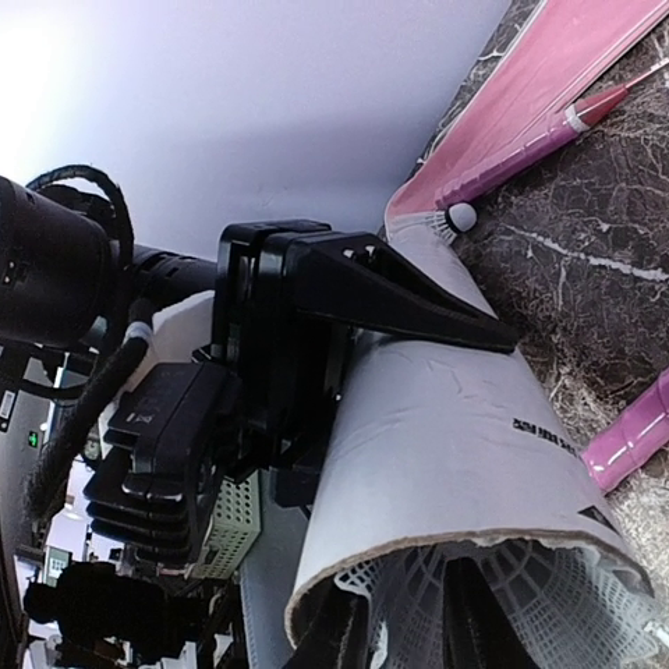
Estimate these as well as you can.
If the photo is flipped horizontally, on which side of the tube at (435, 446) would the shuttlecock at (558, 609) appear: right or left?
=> left
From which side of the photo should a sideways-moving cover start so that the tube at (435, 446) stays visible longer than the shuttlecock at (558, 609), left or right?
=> right
